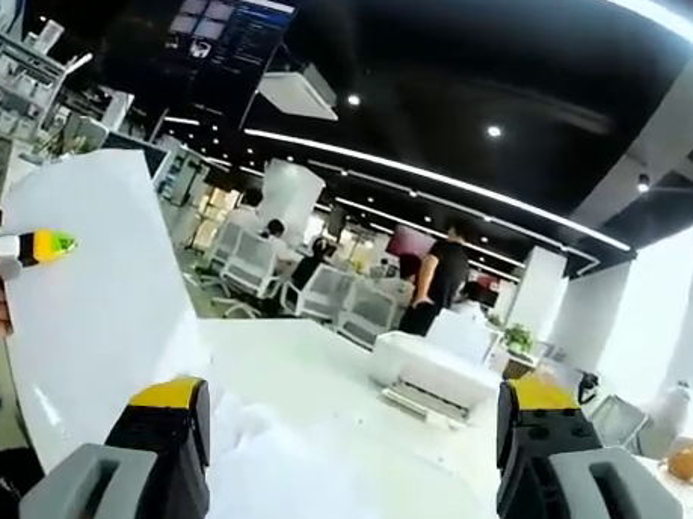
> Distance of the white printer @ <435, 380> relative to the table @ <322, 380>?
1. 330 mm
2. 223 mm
1
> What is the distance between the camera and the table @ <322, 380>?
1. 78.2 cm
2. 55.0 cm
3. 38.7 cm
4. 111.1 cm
1
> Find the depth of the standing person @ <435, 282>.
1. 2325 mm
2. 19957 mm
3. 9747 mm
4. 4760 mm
1
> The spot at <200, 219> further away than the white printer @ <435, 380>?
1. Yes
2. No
1
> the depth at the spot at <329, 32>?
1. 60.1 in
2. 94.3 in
2
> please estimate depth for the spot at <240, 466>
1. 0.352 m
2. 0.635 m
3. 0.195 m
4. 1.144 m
1
